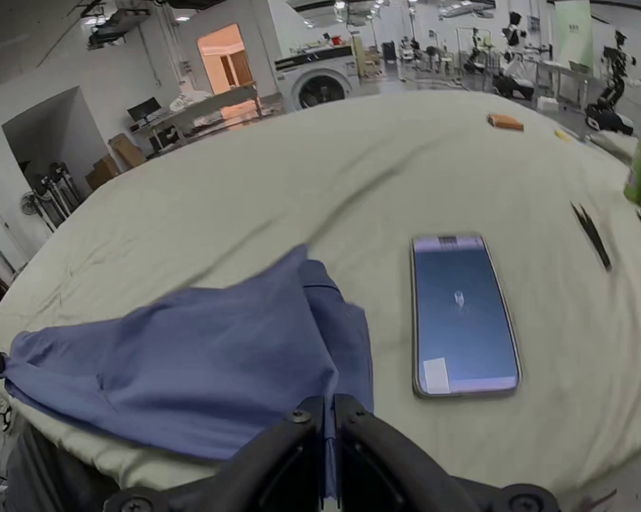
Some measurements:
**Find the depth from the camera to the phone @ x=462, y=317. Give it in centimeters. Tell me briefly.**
The phone @ x=462, y=317 sits 17.8cm from the camera.

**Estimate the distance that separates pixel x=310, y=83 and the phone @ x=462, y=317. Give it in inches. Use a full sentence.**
A straight line from pixel x=310, y=83 to the phone @ x=462, y=317 would be 85.9in long.

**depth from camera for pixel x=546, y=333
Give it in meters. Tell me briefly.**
Pixel x=546, y=333 has a depth from the camera of 0.148m.

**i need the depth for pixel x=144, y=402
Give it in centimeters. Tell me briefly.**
Pixel x=144, y=402 lies at roughly 13.2cm from the camera.

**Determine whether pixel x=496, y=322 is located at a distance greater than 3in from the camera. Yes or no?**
Yes

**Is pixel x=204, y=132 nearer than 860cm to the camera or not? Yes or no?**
Yes

